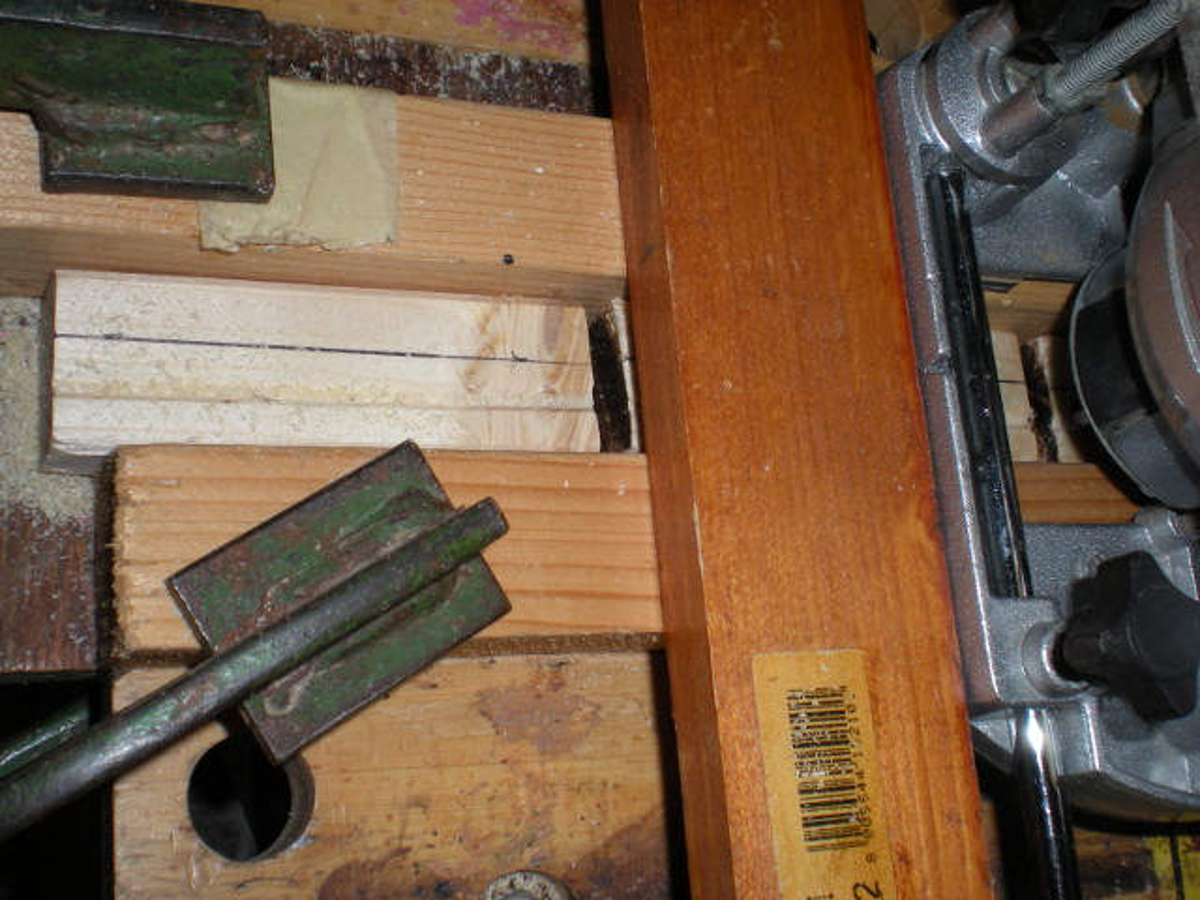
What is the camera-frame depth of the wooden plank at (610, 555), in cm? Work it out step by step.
Edges: (114, 511), (1126, 511)
Actual span across the line of sight ≈ 22.6 cm
Apparent span = 1126 - 114 = 1012 px
Focal length ≈ 1520 px
Depth = focal length × actual span / apparent span = 1520 × 22.6 / 1012 = 33.9 cm
